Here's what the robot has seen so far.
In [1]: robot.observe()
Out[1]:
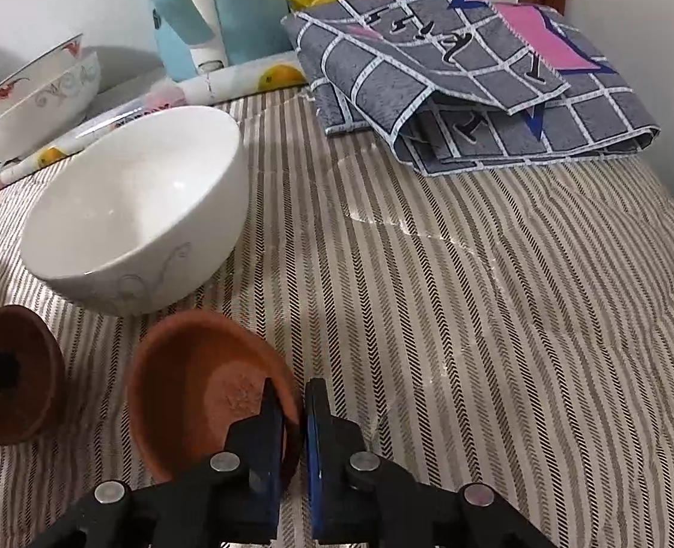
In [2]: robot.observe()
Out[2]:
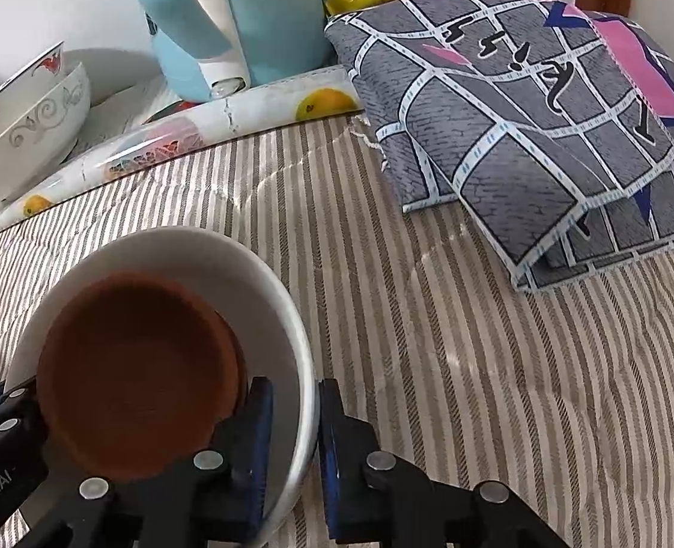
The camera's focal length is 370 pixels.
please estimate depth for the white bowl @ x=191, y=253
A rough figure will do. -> around 120 millimetres
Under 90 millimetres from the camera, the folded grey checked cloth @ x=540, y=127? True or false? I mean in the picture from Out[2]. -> false
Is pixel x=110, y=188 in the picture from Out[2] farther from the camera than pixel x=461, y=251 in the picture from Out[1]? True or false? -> true
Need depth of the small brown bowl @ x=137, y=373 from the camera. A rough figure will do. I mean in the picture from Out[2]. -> around 112 millimetres
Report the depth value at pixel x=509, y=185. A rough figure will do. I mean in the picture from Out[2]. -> around 121 millimetres
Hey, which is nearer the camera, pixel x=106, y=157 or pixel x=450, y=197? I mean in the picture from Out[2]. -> pixel x=450, y=197
